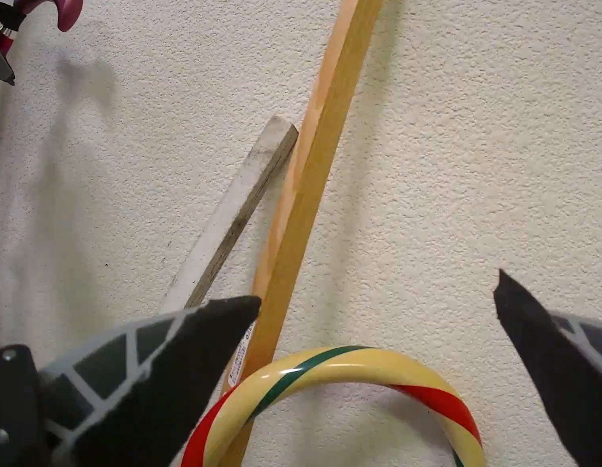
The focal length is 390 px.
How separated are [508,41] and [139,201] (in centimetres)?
33.3

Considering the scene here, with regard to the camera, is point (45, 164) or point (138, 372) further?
point (45, 164)

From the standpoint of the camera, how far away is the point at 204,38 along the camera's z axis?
1.071 feet

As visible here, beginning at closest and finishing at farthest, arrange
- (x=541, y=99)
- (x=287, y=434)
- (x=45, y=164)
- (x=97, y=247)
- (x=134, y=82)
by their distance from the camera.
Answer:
(x=541, y=99), (x=287, y=434), (x=134, y=82), (x=97, y=247), (x=45, y=164)

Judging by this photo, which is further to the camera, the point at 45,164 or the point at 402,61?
the point at 45,164

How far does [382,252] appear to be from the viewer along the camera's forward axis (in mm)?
272

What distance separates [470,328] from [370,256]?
0.085 metres

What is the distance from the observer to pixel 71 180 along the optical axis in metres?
0.415

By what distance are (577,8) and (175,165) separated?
1.089 feet

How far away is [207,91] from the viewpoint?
328 millimetres

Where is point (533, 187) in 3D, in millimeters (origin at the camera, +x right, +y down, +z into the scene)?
(146, -28, 223)

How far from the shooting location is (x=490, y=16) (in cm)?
22.4

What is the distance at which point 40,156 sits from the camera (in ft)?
1.445

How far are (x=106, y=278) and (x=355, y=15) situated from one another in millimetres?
334

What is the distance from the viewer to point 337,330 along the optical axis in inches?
11.50

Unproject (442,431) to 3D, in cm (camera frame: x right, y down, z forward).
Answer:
(9.7, 14.3, 26.3)

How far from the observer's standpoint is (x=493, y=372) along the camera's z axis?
244 millimetres

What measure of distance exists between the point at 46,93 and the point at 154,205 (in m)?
0.218

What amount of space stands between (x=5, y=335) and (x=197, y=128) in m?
0.421

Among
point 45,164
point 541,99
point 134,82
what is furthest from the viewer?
point 45,164

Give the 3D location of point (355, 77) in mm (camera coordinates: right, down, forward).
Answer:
(33, -102, 245)

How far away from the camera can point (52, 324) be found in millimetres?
450

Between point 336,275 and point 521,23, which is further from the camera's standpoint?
point 336,275
